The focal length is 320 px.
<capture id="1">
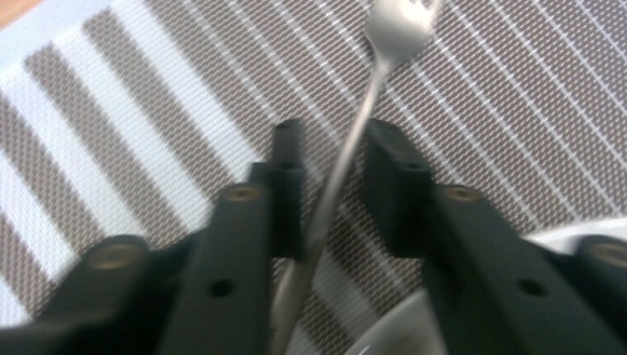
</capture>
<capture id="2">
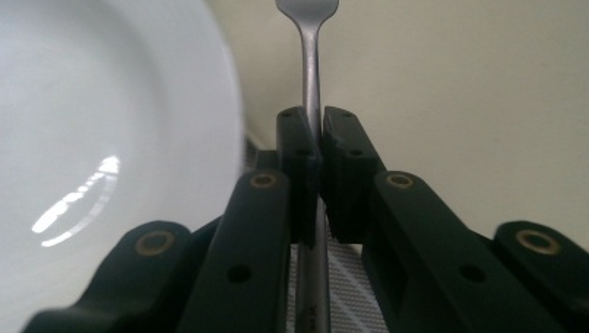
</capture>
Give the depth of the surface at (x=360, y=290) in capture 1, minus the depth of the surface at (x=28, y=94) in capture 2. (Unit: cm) -3.9 centimeters
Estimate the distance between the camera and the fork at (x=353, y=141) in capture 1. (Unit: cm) 10.9 centimeters
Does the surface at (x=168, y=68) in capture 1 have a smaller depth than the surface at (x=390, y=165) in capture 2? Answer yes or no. yes
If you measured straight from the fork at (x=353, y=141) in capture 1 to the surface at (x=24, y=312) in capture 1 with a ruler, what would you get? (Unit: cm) 12.1 centimeters
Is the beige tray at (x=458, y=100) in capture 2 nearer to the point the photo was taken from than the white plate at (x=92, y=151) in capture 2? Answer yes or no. no
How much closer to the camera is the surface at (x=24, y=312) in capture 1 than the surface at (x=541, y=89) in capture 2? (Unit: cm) 7.8 centimeters
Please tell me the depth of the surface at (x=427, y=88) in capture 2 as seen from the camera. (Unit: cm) 17.3 centimeters
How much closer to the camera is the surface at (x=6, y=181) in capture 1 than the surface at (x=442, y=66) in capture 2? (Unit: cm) 6.9 centimeters
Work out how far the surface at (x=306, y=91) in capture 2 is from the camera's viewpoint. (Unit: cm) 11.8 centimeters
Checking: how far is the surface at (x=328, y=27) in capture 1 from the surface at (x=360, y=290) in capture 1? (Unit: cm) 9.3 centimeters
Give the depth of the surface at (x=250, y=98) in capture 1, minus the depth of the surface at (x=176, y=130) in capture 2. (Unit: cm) -2.1 centimeters
